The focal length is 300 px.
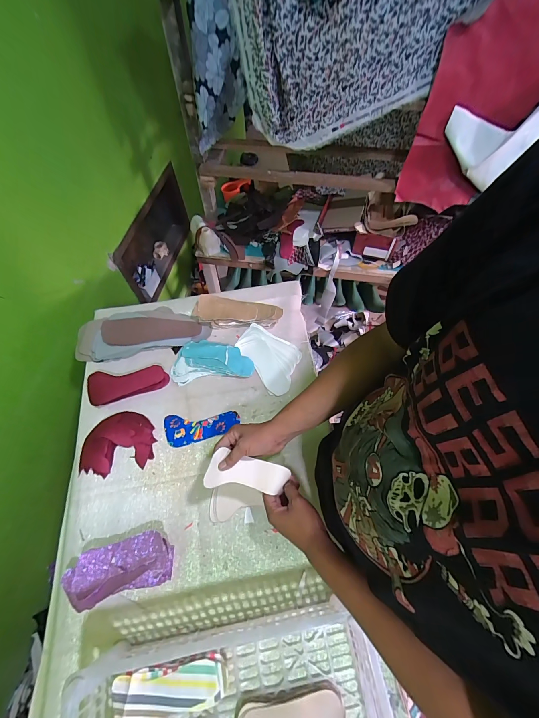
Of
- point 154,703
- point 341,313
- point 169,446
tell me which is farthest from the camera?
point 341,313

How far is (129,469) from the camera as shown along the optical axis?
27.00 inches

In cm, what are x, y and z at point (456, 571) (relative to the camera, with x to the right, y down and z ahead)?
(13.9, 15.9, 22.6)

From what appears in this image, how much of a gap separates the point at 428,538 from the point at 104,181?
1.355m

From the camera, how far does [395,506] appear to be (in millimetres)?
288

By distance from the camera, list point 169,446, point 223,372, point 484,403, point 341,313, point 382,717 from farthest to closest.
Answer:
point 341,313 → point 223,372 → point 169,446 → point 382,717 → point 484,403

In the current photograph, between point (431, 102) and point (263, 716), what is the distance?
49.43 inches

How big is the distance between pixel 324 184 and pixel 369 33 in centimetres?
36.7

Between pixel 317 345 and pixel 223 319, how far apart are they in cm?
87.3

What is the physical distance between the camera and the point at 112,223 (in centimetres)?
114.4

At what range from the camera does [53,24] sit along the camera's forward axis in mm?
767

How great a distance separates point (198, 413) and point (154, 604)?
37.7cm

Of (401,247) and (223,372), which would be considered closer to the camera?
(223,372)

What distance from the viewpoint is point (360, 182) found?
0.969m

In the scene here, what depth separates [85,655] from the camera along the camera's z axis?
20.75 inches

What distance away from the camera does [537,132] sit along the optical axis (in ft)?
2.332

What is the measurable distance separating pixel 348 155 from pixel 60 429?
1402 millimetres

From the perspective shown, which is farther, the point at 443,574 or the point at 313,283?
the point at 313,283

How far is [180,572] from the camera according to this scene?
58.8cm

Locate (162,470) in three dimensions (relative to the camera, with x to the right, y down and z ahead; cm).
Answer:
(-24.2, 25.3, 68.7)

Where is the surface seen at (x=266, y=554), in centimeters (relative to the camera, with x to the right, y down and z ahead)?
(-0.7, 39.2, 60.7)

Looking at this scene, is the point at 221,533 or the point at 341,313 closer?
the point at 221,533

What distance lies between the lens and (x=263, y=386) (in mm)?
772
